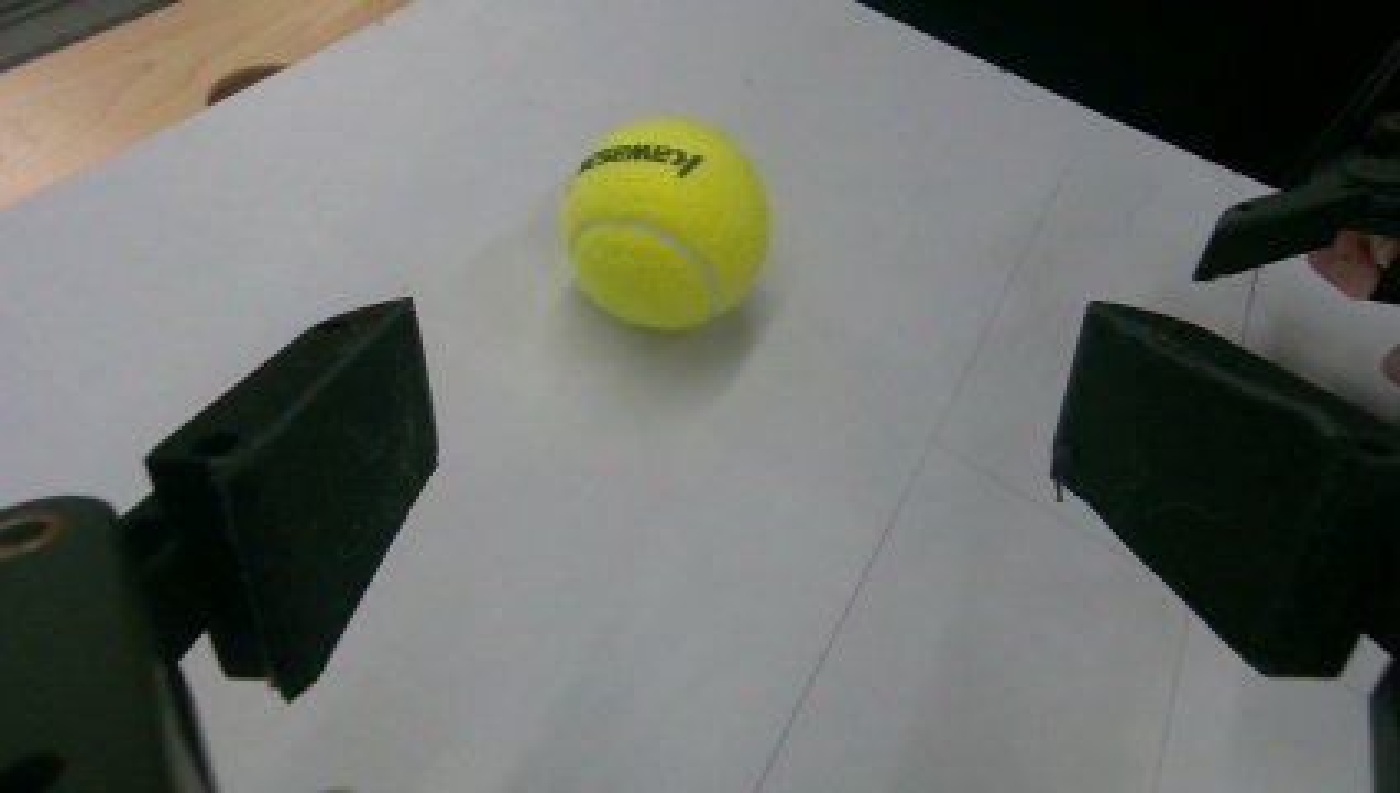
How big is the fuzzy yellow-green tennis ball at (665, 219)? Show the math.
Actual size ≈ 6.1 cm
Edge pixels: (665, 120), (665, 328)
Size in the image = 328 − 120 = 208 px
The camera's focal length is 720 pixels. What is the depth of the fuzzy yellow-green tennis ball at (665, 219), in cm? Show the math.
Distance from the camera = focal length × actual size ÷ size in the image = 720 × 6.1 ÷ 208 = 21.1 cm
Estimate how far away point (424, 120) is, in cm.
29.3
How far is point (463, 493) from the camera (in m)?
0.207
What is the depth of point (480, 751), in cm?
17.1
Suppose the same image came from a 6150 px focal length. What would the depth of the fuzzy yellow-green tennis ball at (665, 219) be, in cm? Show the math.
Distance from the camera = focal length × actual size ÷ size in the image = 6150 × 6.1 ÷ 208 = 180.4 cm
